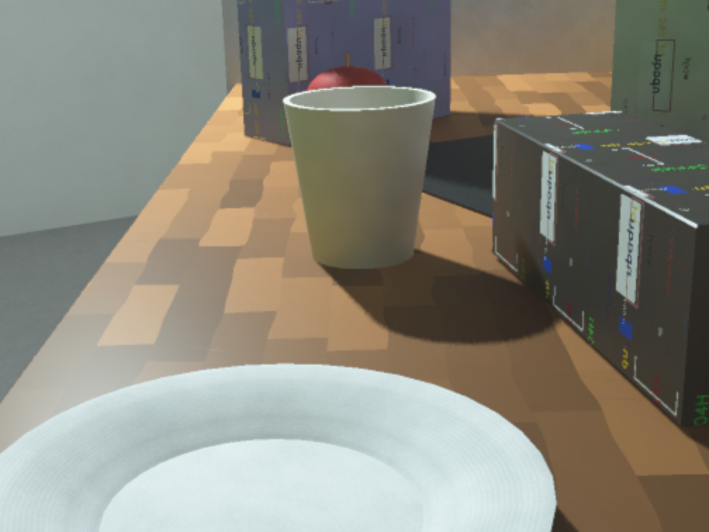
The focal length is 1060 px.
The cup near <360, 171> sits 53.3 centimeters from the camera.
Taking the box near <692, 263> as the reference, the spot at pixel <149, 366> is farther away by 8.3 centimeters.
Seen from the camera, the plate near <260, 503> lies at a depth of 32.4 centimeters.
